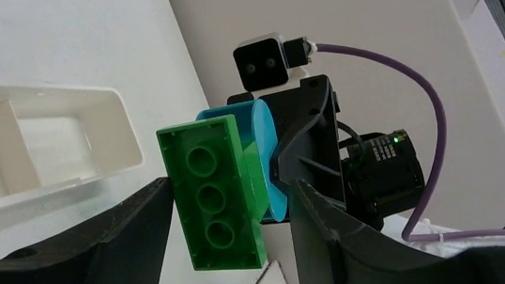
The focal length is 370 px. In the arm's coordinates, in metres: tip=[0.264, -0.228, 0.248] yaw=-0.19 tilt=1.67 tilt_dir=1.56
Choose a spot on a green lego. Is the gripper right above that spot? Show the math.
Green lego: pixel (215, 178)
Where the gripper would land: (235, 185)
Gap right in the picture ≈ -0.007 m
Gap up in the picture ≈ 0.002 m
Picture right, in the arm's axes = (cos(yaw), sin(yaw)) = (cos(-0.19), sin(-0.19)) = (0.982, -0.189)
Picture up, in the arm's axes = (-sin(yaw), cos(yaw)) = (0.189, 0.982)
Move = gap right * picture right + gap up * picture up = -0.007 * (0.982, -0.189) + 0.002 * (0.189, 0.982) = (-0.006, 0.003) m
New position = tip + move = (0.264, -0.228) + (-0.006, 0.003) = (0.258, -0.225) m
Length of the move = sqrt((-0.006)^2 + 0.003^2) = 0.007 m
Lined up (within 0.02 m)? 0.007 < 0.02, so yes
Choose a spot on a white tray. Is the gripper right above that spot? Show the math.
White tray: pixel (53, 158)
Where the gripper would land: (235, 185)
Gap right in the picture ≈ 0.028 m (measured in the arm's xy plane; from this camera angle, the point appears left of the landing spot)
Gap up in the picture ≈ 0.181 m
Picture right, in the arm's axes = (cos(yaw), sin(yaw)) = (cos(-0.19), sin(-0.19)) = (0.982, -0.189)
Picture up, in the arm's axes = (-sin(yaw), cos(yaw)) = (0.189, 0.982)
Move = gap right * picture right + gap up * picture up = 0.028 * (0.982, -0.189) + 0.181 * (0.189, 0.982) = (0.062, 0.172) m
New position = tip + move = (0.264, -0.228) + (0.062, 0.172) = (0.326, -0.056) m
Length of the move = sqrt(0.062^2 + 0.172^2) = 0.183 m
Lined up (within 0.02 m)? 0.183 >= 0.02, so no
